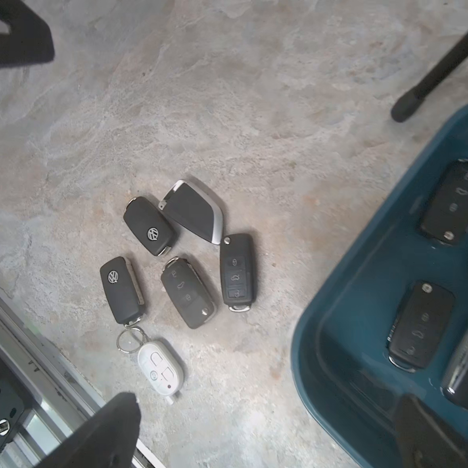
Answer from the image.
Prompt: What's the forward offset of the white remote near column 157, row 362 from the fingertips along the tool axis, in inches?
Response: About 5.0 in.

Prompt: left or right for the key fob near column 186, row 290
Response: Left.

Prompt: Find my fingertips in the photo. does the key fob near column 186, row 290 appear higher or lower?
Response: Higher.

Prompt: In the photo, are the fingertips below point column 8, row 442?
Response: No.

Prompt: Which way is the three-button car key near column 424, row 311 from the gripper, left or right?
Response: Right.

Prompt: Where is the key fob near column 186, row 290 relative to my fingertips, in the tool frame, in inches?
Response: Left 3.1 in, down 2.5 in and forward 6.1 in.

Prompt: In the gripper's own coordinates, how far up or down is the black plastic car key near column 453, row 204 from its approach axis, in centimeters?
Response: Up 2.2 cm.

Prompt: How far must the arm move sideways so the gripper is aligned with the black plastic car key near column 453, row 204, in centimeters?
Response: Right 15.1 cm.

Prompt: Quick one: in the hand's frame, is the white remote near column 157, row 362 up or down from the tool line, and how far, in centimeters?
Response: Down 12.6 cm.

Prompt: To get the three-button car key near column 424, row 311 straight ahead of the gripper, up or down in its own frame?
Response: Down.

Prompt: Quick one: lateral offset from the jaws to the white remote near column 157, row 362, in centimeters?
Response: Left 10.9 cm.

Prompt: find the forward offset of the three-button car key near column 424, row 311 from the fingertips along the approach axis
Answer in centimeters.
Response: About 10.8 cm.

